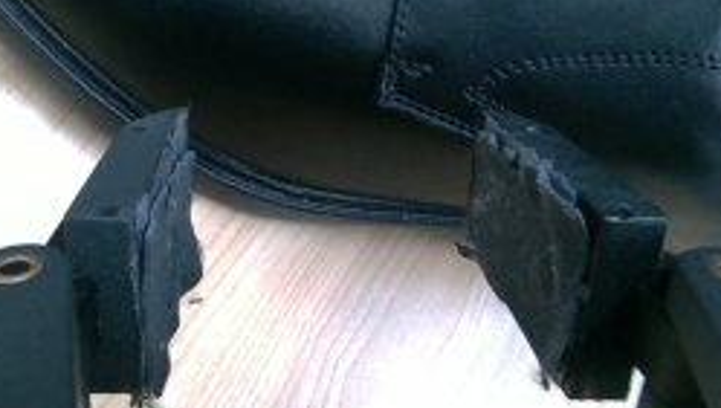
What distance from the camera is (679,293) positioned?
7.6 centimetres

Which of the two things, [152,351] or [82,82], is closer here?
[152,351]

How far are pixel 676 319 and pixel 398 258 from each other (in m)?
0.13

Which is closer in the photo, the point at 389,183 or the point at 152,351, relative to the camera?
the point at 152,351

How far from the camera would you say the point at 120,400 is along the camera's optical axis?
0.494 ft

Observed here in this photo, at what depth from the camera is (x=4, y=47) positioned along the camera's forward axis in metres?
0.16

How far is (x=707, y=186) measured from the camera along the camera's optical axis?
151 mm

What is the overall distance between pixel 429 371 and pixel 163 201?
13.2 centimetres

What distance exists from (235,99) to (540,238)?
8.6 cm

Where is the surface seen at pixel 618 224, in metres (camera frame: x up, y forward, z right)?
(-0.002, 0.077, 0.029)

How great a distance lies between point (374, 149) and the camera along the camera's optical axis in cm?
15.9

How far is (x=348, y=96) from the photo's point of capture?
147mm

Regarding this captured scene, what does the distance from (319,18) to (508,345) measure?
0.13m

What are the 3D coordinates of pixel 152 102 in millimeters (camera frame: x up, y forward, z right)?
(26, 155, -54)

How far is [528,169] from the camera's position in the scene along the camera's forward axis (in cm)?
9.4

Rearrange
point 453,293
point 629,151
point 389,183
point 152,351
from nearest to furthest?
point 152,351 → point 629,151 → point 389,183 → point 453,293

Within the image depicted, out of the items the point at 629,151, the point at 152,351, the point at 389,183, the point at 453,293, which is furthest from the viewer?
the point at 453,293

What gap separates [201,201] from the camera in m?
0.17

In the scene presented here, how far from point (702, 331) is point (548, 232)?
23mm

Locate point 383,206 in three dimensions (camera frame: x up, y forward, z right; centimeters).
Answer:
(-0.1, 18.2, 0.6)

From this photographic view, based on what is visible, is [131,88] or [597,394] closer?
[597,394]

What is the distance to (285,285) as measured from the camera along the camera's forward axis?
18.0 cm

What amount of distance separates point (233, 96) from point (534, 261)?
3.40 inches
